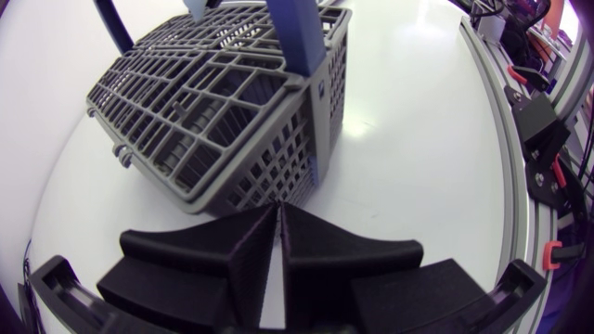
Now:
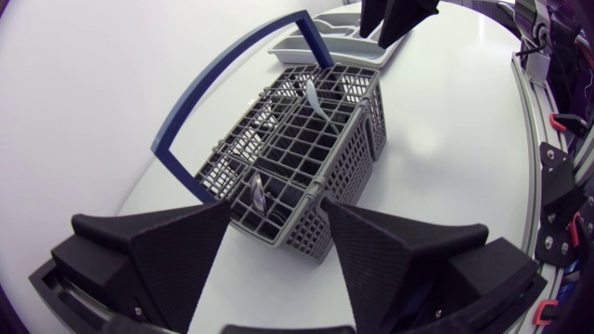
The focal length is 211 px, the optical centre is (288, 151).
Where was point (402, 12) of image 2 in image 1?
out of view
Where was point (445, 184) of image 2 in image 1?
[405, 121]
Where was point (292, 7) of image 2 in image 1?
out of view
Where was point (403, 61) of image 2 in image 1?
hidden
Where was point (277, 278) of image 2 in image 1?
hidden
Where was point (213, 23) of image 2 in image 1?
out of view
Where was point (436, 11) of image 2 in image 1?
out of view
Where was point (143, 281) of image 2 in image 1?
on the gripper
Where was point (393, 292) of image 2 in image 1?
on the gripper
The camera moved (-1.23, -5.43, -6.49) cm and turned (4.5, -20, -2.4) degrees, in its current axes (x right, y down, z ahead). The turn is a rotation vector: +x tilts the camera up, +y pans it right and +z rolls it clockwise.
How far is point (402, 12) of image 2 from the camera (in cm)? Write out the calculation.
Match in image 1: out of view, so can't triangulate
Depth by eye ≈ 16.6 cm
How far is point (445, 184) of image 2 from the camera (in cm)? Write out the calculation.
Match in image 1: (405, 121)
Lens distortion: too large to triangulate
Depth by eye ≈ 21.2 cm
